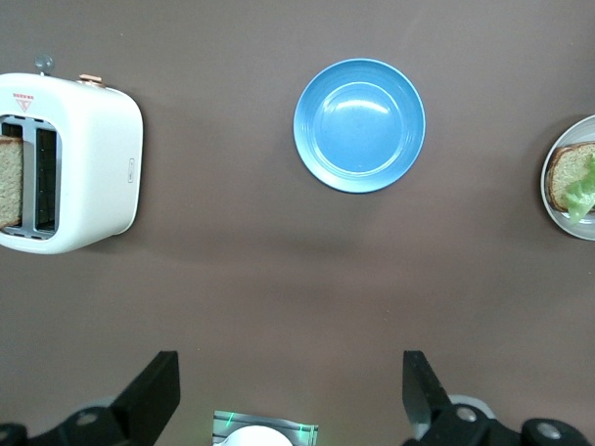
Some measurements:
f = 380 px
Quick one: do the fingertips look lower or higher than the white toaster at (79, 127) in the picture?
lower

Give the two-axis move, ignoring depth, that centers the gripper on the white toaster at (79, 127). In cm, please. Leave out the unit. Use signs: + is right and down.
[-27.9, -14.3]

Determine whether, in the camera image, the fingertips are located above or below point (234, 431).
above

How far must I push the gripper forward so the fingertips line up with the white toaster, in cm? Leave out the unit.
30.7

